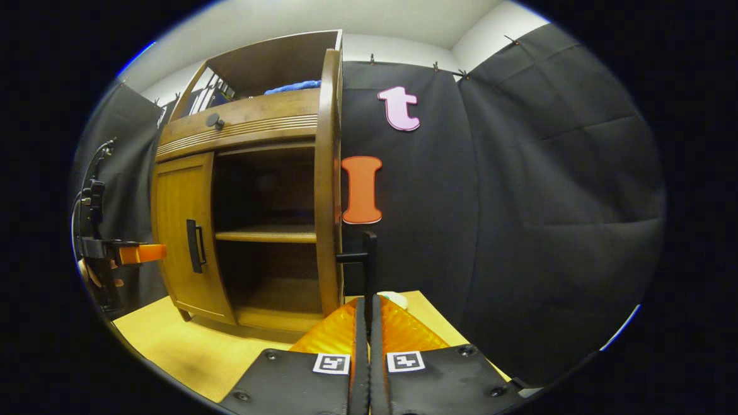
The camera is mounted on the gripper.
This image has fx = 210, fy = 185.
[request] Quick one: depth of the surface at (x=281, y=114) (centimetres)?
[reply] Depth: 40.0 centimetres.
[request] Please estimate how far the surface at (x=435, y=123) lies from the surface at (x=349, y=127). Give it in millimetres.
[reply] It's about 448 millimetres.
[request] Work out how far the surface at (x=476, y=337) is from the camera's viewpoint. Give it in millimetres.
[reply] I'd estimate 766 millimetres.
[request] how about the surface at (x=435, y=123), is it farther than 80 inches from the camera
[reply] no
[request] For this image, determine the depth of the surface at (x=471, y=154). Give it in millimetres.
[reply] Around 927 millimetres.
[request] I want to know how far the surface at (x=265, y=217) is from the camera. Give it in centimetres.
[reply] About 78.0 centimetres from the camera.
